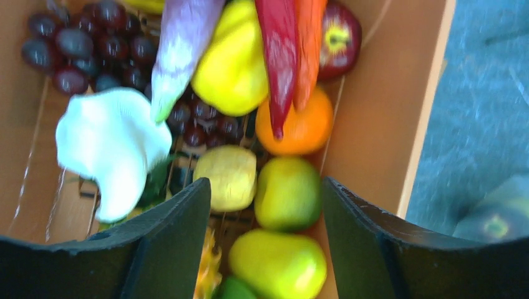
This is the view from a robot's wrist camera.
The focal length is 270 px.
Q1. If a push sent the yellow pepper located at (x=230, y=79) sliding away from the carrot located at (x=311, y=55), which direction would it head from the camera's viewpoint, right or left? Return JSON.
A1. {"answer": "left"}

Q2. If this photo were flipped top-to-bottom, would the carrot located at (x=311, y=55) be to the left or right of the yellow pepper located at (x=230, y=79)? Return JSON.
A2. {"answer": "right"}

